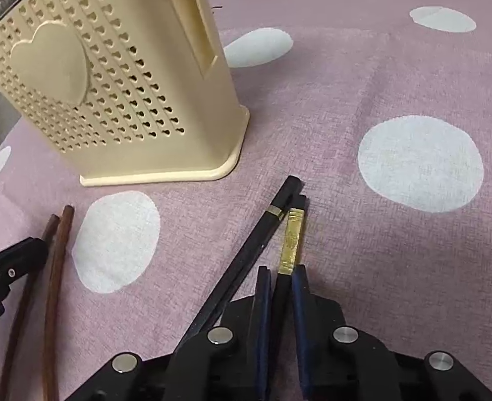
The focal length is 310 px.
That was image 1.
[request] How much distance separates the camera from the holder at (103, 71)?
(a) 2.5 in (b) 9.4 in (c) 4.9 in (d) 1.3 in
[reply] c
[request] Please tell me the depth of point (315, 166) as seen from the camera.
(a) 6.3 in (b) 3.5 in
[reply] a
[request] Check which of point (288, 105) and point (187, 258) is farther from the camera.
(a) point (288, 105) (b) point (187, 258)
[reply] a
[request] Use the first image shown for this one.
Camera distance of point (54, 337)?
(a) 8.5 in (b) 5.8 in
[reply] b
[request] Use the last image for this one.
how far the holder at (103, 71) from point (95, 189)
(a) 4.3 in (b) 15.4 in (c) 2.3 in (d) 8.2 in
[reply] a
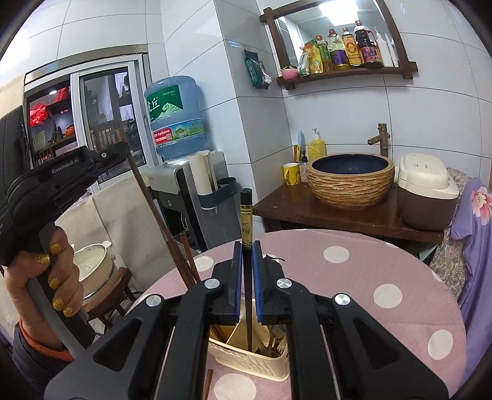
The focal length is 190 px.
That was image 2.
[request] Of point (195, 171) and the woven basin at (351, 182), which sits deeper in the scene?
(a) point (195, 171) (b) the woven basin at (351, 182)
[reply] a
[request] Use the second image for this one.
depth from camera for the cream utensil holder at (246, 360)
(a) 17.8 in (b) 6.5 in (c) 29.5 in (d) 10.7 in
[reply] b
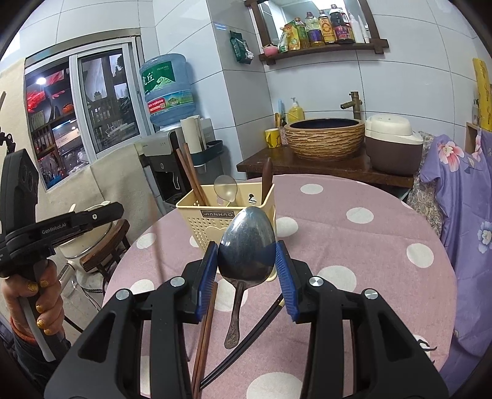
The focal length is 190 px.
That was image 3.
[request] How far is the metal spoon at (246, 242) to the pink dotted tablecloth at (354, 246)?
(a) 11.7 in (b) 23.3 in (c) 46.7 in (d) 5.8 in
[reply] a
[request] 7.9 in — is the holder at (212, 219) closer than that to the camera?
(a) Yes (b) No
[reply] b
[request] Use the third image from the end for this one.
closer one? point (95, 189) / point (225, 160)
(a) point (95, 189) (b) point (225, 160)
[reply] b
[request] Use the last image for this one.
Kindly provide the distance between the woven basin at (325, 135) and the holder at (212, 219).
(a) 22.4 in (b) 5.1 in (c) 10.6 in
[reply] a
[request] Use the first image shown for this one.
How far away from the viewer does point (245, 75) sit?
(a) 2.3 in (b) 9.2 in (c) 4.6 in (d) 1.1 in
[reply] b
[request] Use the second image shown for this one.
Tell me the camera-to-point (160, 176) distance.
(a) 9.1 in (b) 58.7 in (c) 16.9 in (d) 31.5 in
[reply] d
